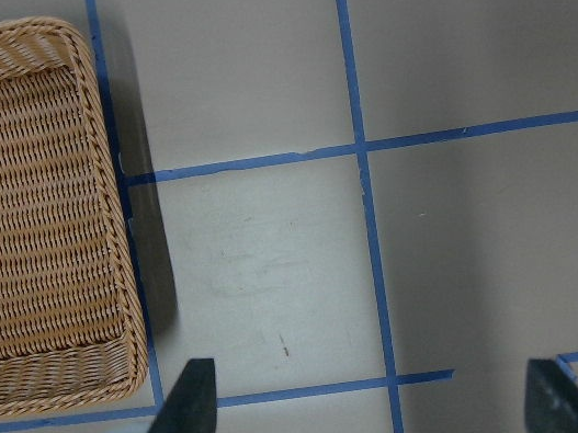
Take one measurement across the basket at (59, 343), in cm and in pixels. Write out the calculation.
Physical span ≈ 33.7 cm
Opposite edges: (60, 21), (60, 408)
Span in the image = 408 - 21 = 387 px
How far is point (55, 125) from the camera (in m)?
0.488
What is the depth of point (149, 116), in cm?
49.8
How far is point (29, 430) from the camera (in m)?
0.528
